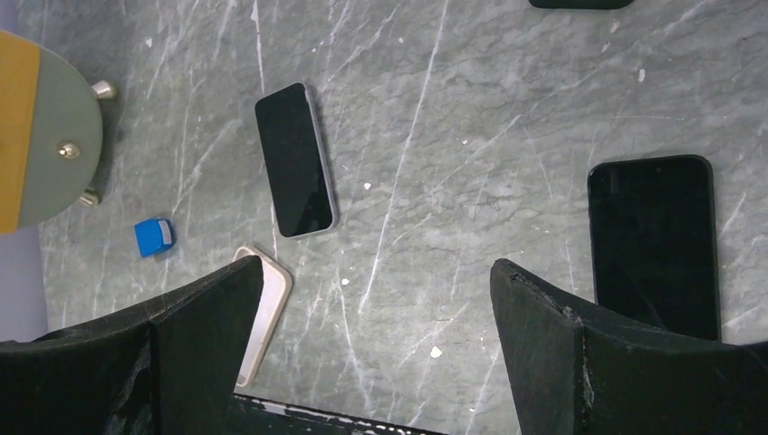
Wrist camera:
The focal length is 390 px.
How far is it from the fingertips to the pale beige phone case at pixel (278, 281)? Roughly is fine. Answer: 29 cm
